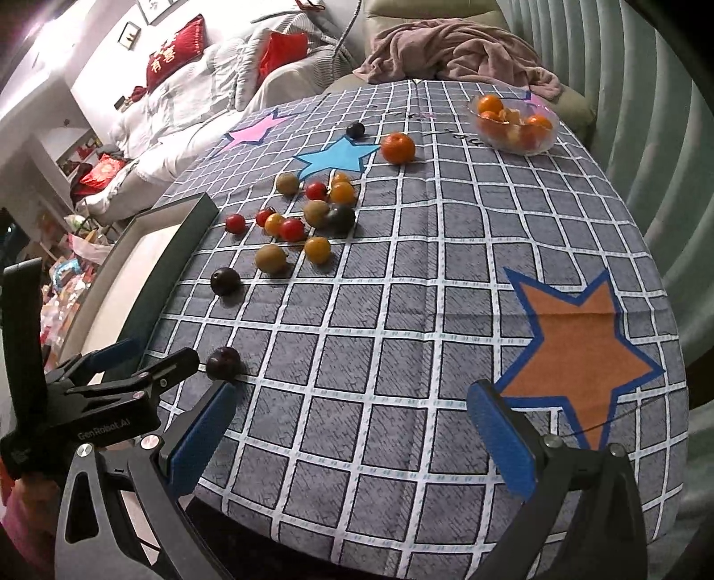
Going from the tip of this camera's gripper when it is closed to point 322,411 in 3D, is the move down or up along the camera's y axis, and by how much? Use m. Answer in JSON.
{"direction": "down", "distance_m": 0.028}

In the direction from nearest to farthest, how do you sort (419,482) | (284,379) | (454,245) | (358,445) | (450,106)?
1. (419,482)
2. (358,445)
3. (284,379)
4. (454,245)
5. (450,106)

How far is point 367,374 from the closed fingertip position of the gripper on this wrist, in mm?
37

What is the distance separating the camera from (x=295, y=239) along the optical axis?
0.781ft

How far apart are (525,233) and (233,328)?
25.2 centimetres

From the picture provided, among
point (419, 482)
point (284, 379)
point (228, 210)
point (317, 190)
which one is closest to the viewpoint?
point (419, 482)

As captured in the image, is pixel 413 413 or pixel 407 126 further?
pixel 407 126

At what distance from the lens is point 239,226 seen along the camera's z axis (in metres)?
0.27

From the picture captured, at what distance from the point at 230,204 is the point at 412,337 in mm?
294

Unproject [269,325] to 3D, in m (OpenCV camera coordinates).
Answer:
(-0.061, 0.015, 0.202)

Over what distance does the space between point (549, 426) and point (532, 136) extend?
294 mm

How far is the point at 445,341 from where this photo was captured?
0.529 feet

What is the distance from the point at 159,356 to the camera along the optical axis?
21.5 cm

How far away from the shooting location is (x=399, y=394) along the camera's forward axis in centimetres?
15.2

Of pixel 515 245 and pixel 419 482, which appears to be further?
pixel 515 245

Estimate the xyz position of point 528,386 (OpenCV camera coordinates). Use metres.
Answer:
(0.106, 0.049, 0.133)

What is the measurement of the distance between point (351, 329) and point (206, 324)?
0.13 metres

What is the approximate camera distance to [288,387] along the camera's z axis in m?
0.17

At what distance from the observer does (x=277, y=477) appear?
0.458 feet

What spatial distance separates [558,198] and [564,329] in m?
0.15

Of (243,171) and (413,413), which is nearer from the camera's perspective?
(413,413)

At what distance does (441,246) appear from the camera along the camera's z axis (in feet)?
0.66

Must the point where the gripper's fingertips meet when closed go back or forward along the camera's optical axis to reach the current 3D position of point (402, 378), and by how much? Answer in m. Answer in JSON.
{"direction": "forward", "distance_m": 0.028}

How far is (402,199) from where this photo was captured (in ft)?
0.79

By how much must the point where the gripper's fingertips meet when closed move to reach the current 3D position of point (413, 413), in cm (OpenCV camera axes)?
(3.5, 2.5, 1.4)

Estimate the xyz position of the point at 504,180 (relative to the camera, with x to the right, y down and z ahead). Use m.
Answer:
(0.157, -0.127, 0.228)

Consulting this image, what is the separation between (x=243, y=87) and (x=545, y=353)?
1402 millimetres
